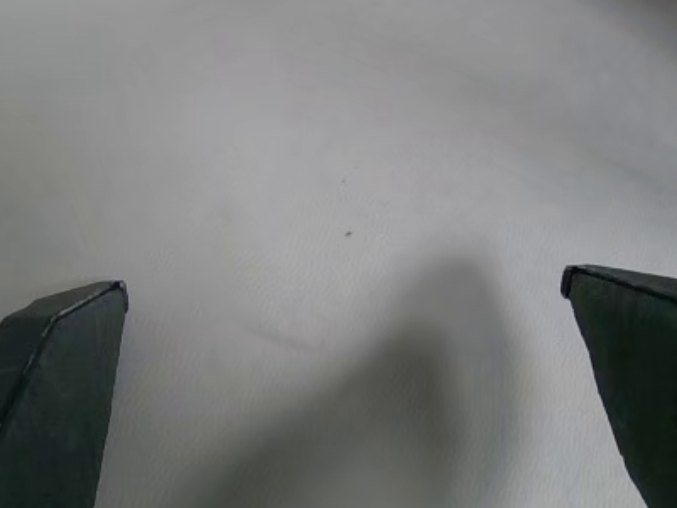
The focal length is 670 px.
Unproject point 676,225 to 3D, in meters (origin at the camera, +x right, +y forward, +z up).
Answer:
(0.073, 0.149, 0.006)

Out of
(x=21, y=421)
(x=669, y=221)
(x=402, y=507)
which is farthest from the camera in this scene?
(x=669, y=221)

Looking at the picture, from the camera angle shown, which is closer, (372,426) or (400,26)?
(372,426)

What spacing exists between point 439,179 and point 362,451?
0.057 meters

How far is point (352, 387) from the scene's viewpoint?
0.112m

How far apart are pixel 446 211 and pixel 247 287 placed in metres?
0.043

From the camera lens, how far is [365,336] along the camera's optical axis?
4.61 inches

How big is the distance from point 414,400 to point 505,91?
0.253 ft

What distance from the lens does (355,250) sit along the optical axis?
0.124 metres

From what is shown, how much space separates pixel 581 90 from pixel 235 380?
10.9 cm

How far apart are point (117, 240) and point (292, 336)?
0.035 m

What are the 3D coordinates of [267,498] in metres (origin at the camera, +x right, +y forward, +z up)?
(-0.011, 0.101, -0.037)

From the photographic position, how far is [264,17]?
0.144 meters

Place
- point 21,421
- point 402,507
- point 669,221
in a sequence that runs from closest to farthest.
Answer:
1. point 21,421
2. point 402,507
3. point 669,221

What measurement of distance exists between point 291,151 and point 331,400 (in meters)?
0.049

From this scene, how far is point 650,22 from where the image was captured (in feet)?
0.587

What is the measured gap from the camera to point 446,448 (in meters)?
0.112

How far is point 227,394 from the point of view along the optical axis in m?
0.106

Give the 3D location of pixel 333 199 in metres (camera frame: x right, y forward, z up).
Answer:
(-0.001, 0.128, 0.010)

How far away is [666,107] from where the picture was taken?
16.6 centimetres

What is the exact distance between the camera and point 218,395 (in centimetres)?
10.6

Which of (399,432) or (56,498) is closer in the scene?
(56,498)

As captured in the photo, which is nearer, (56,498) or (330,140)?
(56,498)
